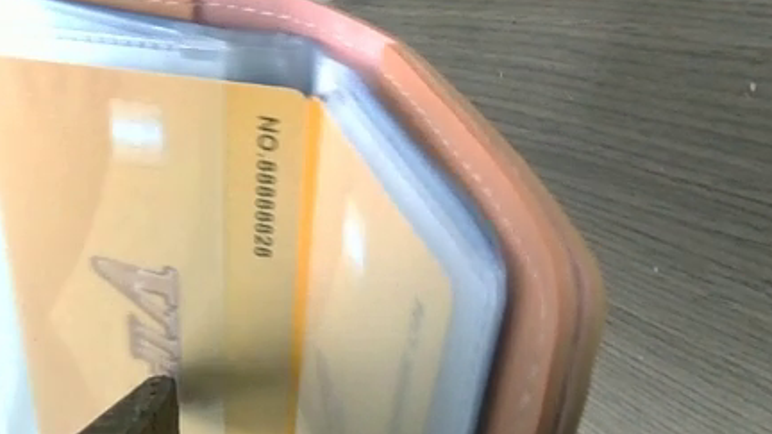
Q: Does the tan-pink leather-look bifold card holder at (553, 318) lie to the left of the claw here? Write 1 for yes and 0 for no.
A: 0
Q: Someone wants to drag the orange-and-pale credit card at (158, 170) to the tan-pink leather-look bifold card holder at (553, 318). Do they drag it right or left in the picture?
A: Right
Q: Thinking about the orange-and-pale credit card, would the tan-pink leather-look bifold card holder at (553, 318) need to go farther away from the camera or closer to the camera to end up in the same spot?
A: Farther
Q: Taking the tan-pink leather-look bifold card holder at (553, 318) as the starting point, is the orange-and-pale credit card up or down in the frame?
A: Up
